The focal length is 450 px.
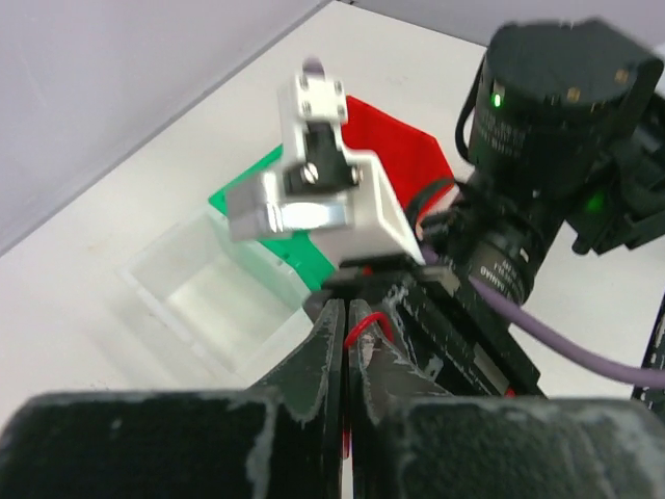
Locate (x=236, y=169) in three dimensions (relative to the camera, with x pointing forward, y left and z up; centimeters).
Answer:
(64.0, 13.5, 11.2)

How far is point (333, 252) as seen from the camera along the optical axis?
19.0 centimetres

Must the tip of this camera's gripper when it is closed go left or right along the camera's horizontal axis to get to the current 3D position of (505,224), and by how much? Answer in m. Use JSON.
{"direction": "right", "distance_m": 0.076}

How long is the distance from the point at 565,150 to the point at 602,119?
0.67 inches

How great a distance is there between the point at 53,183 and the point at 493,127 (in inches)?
24.58

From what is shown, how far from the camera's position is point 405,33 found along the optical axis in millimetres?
810

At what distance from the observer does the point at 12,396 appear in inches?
18.61

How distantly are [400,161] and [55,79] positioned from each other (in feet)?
1.45

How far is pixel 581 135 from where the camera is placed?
16.7 cm

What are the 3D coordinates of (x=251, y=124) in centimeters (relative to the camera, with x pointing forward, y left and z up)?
(69.3, 12.3, 19.2)

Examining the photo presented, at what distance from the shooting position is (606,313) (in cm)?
47.7

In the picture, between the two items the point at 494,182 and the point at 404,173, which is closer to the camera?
the point at 494,182

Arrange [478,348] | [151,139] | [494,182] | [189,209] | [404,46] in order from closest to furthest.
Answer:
1. [478,348]
2. [494,182]
3. [189,209]
4. [151,139]
5. [404,46]

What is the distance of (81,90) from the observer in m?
0.60

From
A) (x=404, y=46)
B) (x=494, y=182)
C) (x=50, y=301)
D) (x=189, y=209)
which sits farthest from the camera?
(x=404, y=46)

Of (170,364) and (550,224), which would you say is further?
(170,364)

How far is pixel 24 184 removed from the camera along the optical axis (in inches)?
23.16

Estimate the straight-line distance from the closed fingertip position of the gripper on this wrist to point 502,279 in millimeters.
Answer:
84

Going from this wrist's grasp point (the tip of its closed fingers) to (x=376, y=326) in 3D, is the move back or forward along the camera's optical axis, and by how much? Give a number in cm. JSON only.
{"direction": "back", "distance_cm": 3.5}

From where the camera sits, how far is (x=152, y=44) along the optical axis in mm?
652

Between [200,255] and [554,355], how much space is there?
1.326 ft

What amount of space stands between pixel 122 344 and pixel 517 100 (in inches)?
18.73

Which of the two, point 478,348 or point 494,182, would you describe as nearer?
point 478,348

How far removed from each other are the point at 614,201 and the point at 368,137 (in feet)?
1.36

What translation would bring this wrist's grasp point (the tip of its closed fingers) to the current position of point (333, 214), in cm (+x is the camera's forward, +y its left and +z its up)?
(1.5, 0.5, 3.2)

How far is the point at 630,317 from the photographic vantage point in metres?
0.47

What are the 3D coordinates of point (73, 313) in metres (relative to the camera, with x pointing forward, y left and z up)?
(0.524, 0.297, -0.073)
